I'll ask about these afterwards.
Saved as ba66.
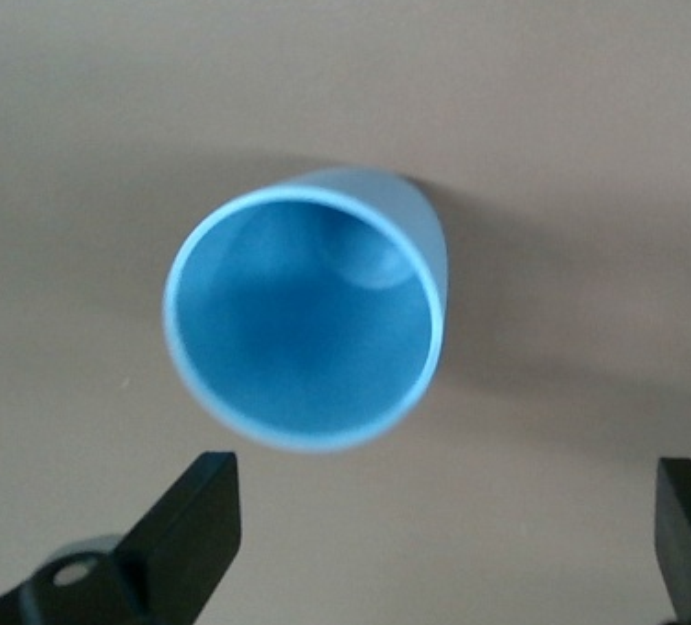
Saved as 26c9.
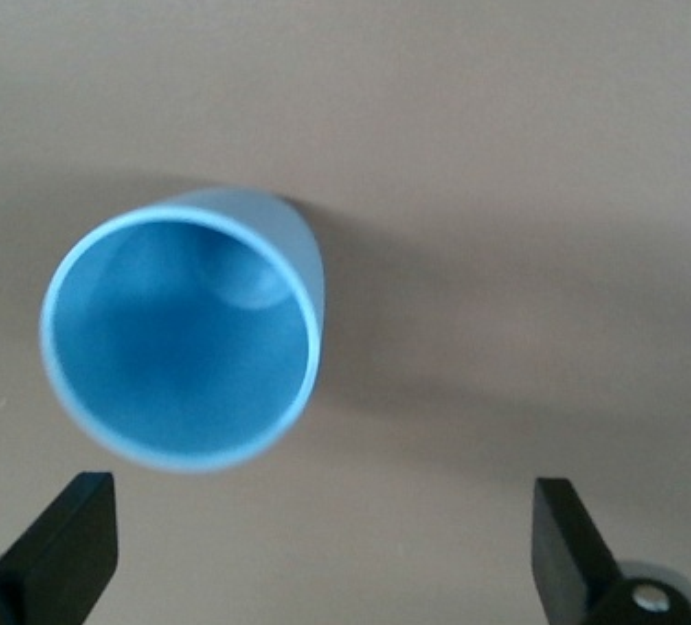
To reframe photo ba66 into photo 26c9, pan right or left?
right
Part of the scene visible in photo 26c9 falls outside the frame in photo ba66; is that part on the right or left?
right
